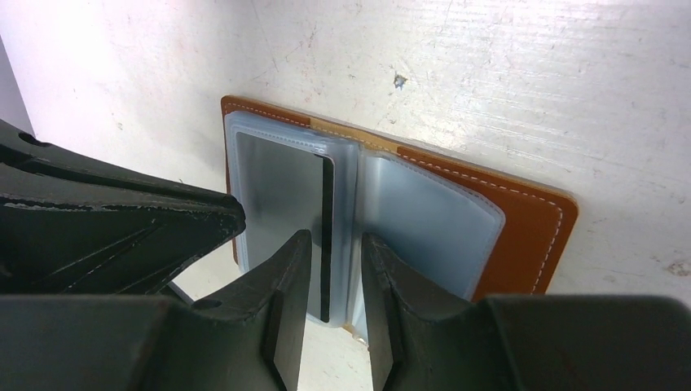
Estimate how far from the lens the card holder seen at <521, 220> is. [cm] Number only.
11.0

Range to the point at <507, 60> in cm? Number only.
9.9

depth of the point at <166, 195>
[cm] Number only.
14.3

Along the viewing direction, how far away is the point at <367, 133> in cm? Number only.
13.6

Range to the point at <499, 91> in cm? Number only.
10.3

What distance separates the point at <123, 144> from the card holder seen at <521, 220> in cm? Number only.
30.6

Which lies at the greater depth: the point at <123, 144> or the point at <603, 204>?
point at <123, 144>

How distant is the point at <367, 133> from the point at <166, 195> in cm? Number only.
8.5

